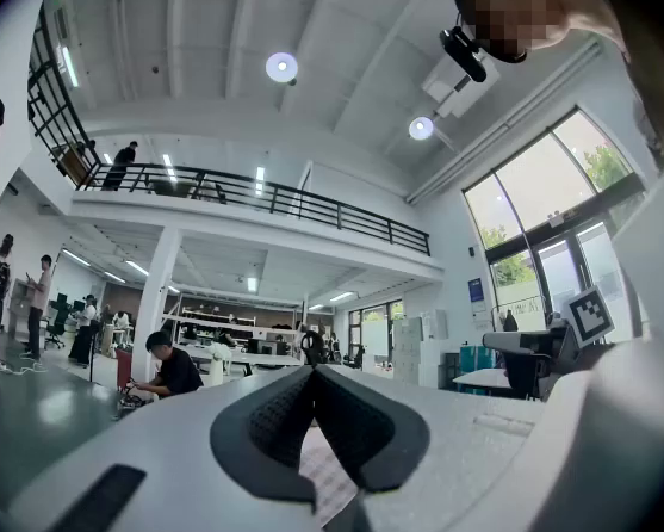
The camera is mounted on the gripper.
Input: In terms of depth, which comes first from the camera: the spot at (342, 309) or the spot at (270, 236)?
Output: spot at (270, 236)
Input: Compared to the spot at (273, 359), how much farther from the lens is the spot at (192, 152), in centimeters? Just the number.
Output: 198
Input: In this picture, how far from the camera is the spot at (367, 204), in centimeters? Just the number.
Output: 418
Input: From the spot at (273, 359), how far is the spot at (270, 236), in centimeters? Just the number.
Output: 180
